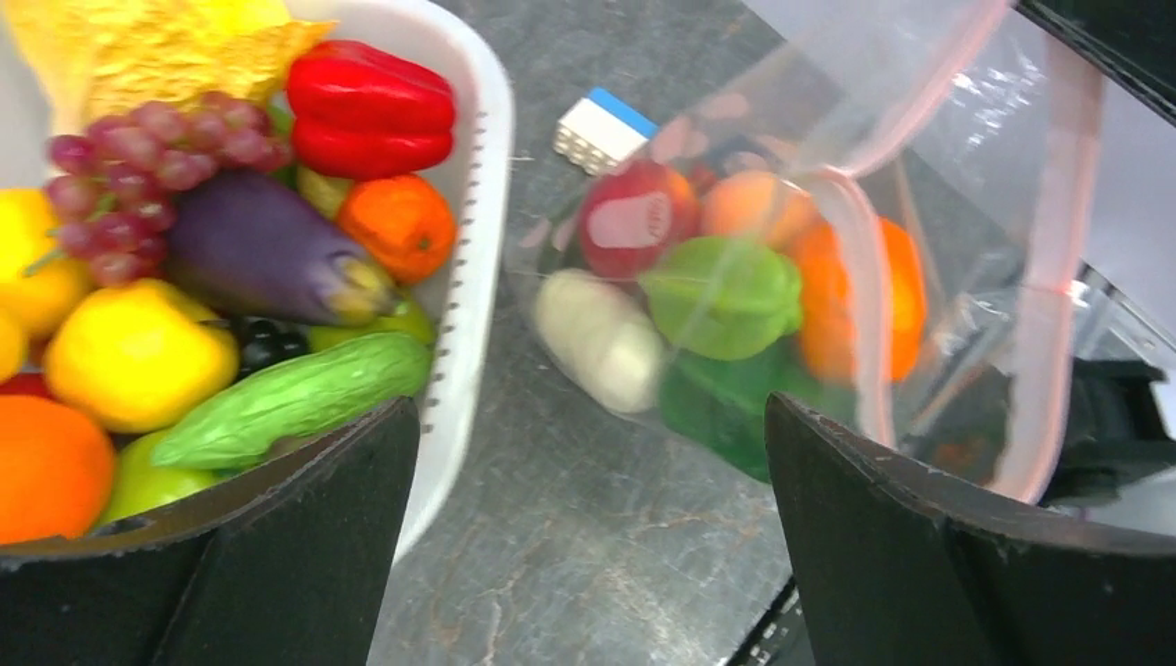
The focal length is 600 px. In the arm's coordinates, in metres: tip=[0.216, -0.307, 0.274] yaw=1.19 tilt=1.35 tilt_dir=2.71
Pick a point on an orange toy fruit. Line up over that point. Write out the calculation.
Orange toy fruit: at (54, 444)
Where the gripper would land: (503, 545)
Error right in the picture ≈ -0.199 m
Error up in the picture ≈ 0.021 m
Picture right, in the arm's axes = (cos(yaw), sin(yaw)) = (cos(1.19), sin(1.19)) = (0.372, 0.928)
Picture up, in the arm's axes = (-sin(yaw), cos(yaw)) = (-0.928, 0.372)
Move = error right · picture right + error up · picture up = -0.199 · (0.372, 0.928) + 0.021 · (-0.928, 0.372) = (-0.094, -0.177) m
Target = tip + move = (0.216, -0.307) + (-0.094, -0.177) = (0.122, -0.484) m
Length of the move = √((-0.094)² + (-0.177)²) = 0.200 m
Lined up before moving (within 0.02 m)? 0.200 ≥ 0.02, so no
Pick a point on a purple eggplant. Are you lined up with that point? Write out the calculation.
Purple eggplant: at (262, 260)
Where the gripper would land: (503, 545)
Error right in the picture ≈ -0.136 m
Error up in the picture ≈ 0.116 m
Picture right, in the arm's axes = (cos(yaw), sin(yaw)) = (cos(1.19), sin(1.19)) = (0.372, 0.928)
Picture up, in the arm's axes = (-sin(yaw), cos(yaw)) = (-0.928, 0.372)
Move = error right · picture right + error up · picture up = -0.136 · (0.372, 0.928) + 0.116 · (-0.928, 0.372) = (-0.158, -0.083) m
Target = tip + move = (0.216, -0.307) + (-0.158, -0.083) = (0.058, -0.390) m
Length of the move = √((-0.158)² + (-0.083)²) = 0.178 m
Lined up (within 0.02 m)? 0.178 ≥ 0.02, so no
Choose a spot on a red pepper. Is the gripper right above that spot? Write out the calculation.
Red pepper: at (373, 107)
Where the gripper would land: (503, 545)
Error right in the picture ≈ -0.094 m
Error up in the picture ≈ 0.203 m
Picture right, in the arm's axes = (cos(yaw), sin(yaw)) = (cos(1.19), sin(1.19)) = (0.372, 0.928)
Picture up, in the arm's axes = (-sin(yaw), cos(yaw)) = (-0.928, 0.372)
Move = error right · picture right + error up · picture up = -0.094 · (0.372, 0.928) + 0.203 · (-0.928, 0.372) = (-0.223, -0.012) m
Target = tip + move = (0.216, -0.307) + (-0.223, -0.012) = (-0.007, -0.319) m
Length of the move = √((-0.223)² + (-0.012)²) = 0.223 m
Lined up (within 0.02 m)? 0.223 ≥ 0.02, so no
